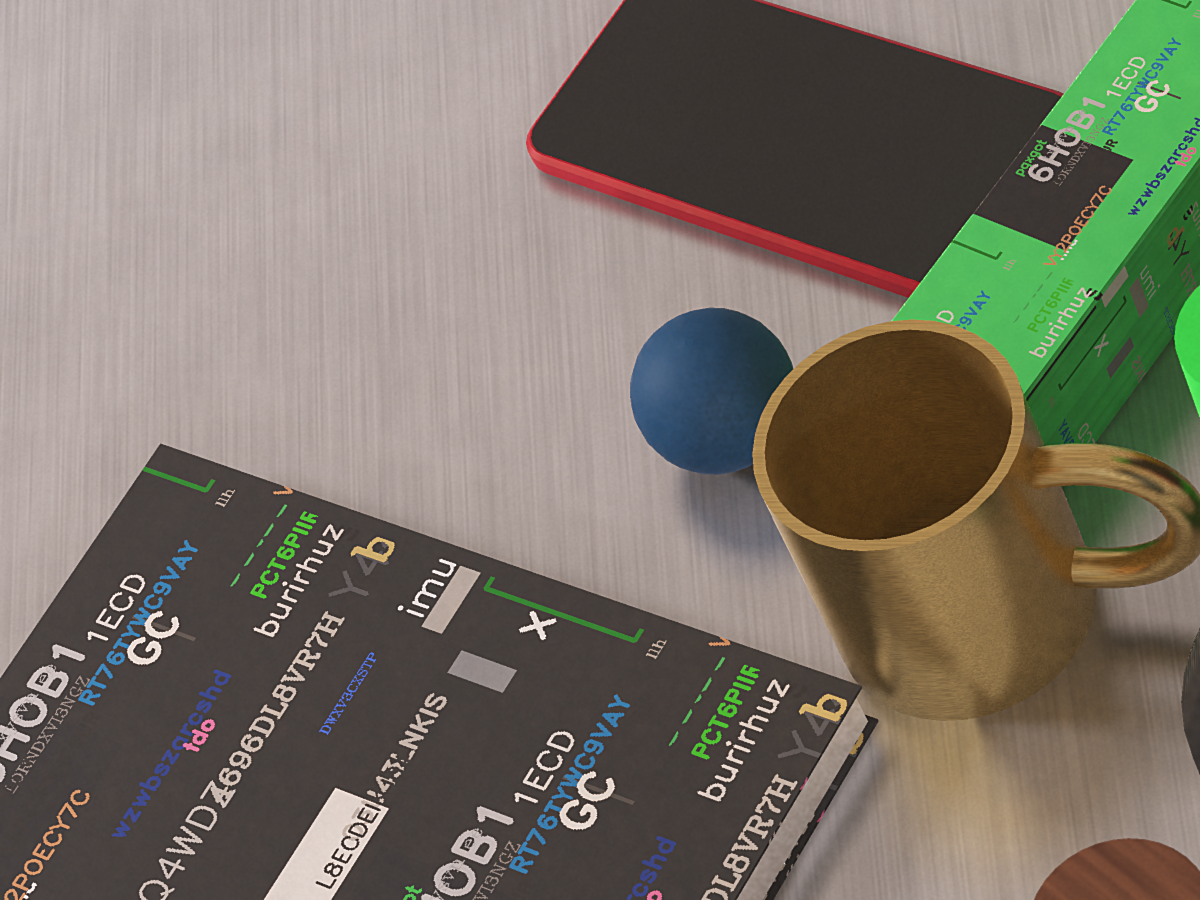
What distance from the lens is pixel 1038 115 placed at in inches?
47.98

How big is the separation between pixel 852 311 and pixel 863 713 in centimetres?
12.9

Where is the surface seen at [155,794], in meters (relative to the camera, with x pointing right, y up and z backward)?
(-0.113, -0.087, -1.169)

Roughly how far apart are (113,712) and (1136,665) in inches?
10.45

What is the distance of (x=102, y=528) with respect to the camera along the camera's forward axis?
48.25 inches

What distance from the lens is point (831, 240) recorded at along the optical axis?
1216 mm

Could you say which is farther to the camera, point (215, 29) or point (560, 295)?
point (215, 29)

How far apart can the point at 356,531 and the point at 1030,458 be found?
0.203 metres

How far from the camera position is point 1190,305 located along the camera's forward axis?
0.795 meters

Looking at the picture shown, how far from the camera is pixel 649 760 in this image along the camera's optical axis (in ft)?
3.700

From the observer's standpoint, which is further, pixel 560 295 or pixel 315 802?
pixel 560 295

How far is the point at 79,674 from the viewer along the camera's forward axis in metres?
1.199

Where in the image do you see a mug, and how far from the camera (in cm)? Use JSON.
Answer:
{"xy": [974, 572], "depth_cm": 108.1}

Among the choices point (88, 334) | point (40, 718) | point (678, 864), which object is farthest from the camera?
point (88, 334)

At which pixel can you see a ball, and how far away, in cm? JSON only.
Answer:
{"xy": [706, 388], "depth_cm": 116.1}

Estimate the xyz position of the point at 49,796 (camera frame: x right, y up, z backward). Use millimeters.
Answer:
(-141, -89, -1179)

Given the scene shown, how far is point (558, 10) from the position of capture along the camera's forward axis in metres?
1.307

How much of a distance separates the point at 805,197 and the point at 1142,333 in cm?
11.3

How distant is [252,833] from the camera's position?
1152 millimetres
